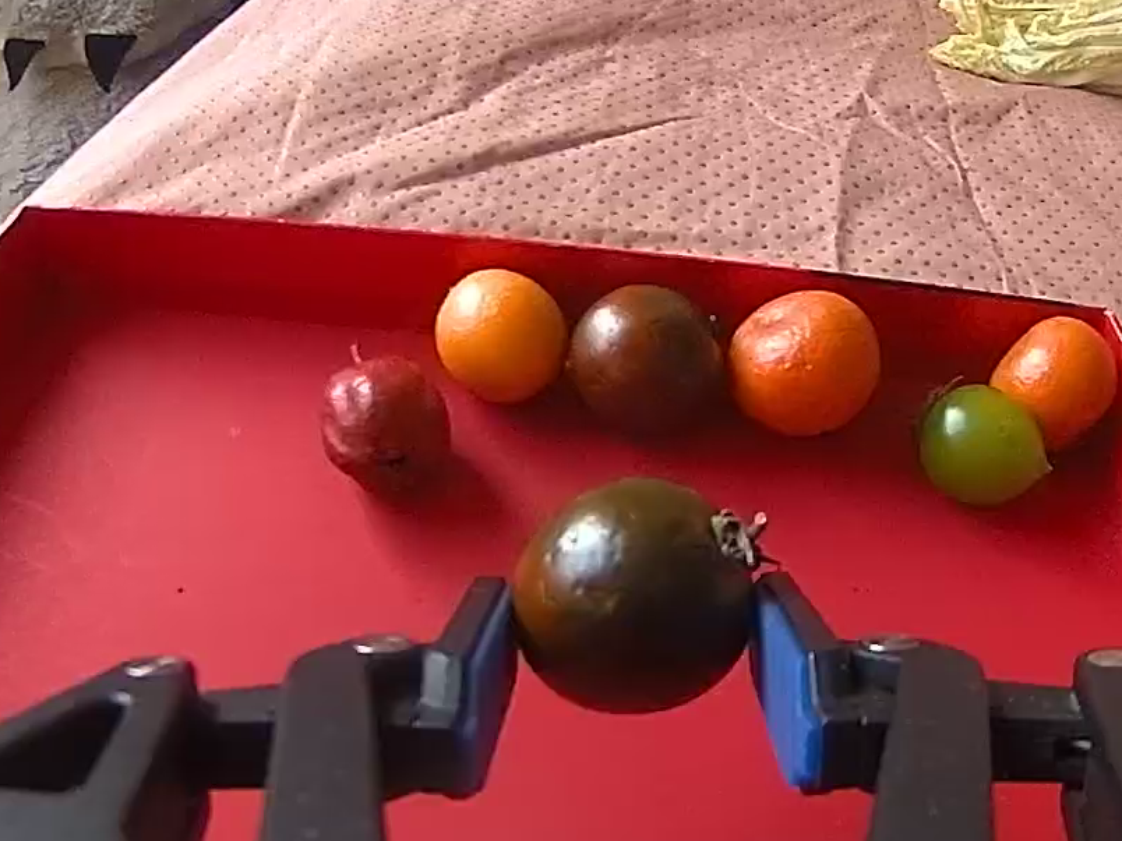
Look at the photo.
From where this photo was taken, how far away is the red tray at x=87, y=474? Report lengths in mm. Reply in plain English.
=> The estimated depth of the red tray at x=87, y=474 from the camera is 243 mm.
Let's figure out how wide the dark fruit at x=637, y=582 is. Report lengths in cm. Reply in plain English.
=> From the image, the width of the dark fruit at x=637, y=582 is estimated at 3.2 cm.
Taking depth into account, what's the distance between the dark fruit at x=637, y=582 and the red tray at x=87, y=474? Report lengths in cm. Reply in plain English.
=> Measured point to point, the dark fruit at x=637, y=582 and the red tray at x=87, y=474 are 17.9 cm apart.
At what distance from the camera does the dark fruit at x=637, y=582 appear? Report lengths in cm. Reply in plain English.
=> Relative to the camera, the dark fruit at x=637, y=582 sits at a depth of 13.3 cm.
